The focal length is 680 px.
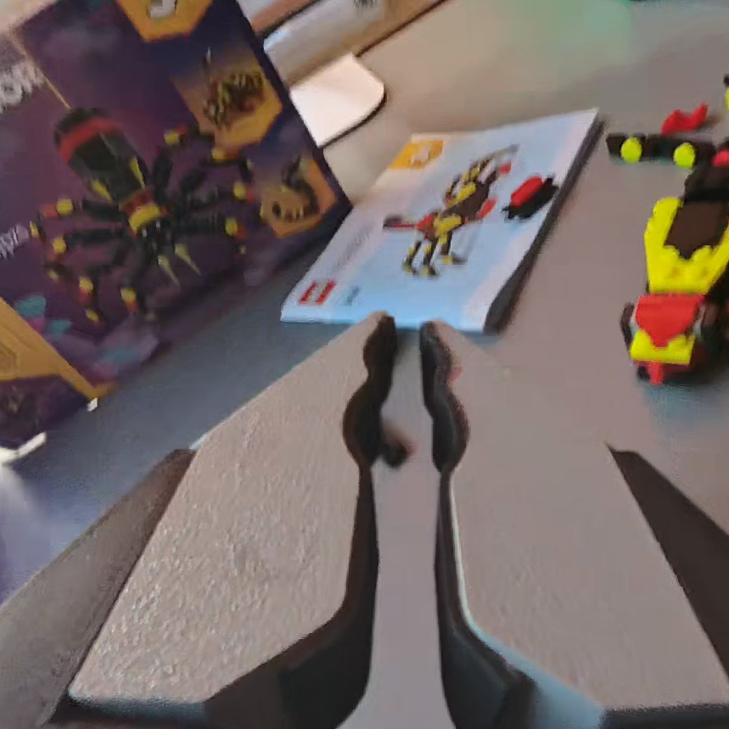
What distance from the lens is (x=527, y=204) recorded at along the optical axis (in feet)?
0.889

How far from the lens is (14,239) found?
0.282 meters

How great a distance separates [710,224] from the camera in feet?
0.655

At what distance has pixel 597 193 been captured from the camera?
0.271 meters

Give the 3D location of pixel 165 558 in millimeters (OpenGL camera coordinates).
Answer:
(-23, -23, -80)

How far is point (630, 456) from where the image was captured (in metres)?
0.092

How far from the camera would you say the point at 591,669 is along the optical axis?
65 millimetres

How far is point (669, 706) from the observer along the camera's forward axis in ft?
0.200

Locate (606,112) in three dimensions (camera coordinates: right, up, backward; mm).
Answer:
(111, 114, -307)

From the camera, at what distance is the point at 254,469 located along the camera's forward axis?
9.2 centimetres

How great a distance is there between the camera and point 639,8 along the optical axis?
35.9 centimetres

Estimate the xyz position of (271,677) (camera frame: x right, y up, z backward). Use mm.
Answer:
(-9, -31, -66)
